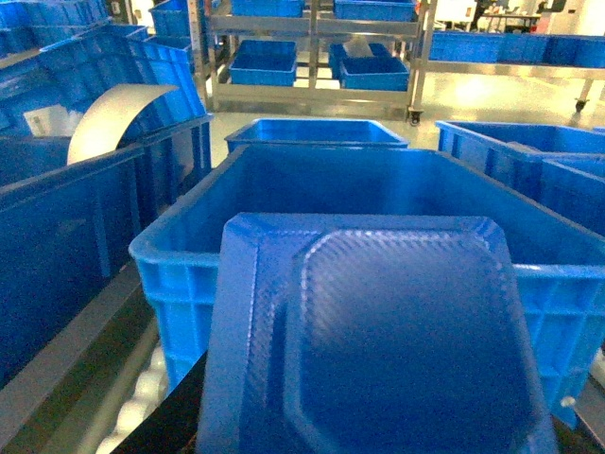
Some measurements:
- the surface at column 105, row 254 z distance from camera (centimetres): 48.9
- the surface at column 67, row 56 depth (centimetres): 58.1
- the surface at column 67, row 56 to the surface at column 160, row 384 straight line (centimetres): 52.6
